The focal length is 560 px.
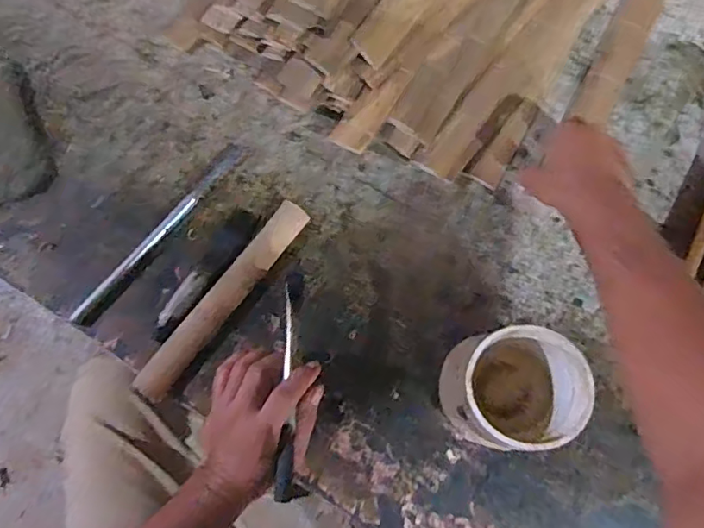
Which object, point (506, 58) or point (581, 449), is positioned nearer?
point (581, 449)

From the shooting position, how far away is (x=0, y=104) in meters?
0.58

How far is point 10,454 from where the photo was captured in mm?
991

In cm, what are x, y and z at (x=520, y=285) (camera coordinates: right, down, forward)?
(17.1, 2.1, 57.8)

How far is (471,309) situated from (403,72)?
254 mm

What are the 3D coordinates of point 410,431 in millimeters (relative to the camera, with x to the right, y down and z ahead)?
(54, 157, 531)

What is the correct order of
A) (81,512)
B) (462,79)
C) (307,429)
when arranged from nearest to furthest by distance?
(307,429)
(81,512)
(462,79)

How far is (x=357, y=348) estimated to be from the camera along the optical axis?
1.813 feet

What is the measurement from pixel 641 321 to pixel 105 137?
1.751ft

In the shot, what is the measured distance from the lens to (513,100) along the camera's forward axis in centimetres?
61.2

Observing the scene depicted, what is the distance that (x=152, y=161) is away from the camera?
0.59 metres

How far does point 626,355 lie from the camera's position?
0.39 meters

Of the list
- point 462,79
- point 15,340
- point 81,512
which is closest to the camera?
point 81,512

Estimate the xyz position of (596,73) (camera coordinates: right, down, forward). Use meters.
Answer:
(0.276, -0.216, 0.640)

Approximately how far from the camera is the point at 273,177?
59.7 cm

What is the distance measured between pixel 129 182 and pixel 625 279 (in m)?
0.48

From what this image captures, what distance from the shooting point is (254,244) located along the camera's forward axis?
1.828 feet

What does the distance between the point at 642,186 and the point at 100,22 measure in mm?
649

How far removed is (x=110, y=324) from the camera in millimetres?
542

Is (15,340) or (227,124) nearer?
(227,124)

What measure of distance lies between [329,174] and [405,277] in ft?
0.46

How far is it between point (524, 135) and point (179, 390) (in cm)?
45.6

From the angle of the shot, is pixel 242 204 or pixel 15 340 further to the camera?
pixel 15 340
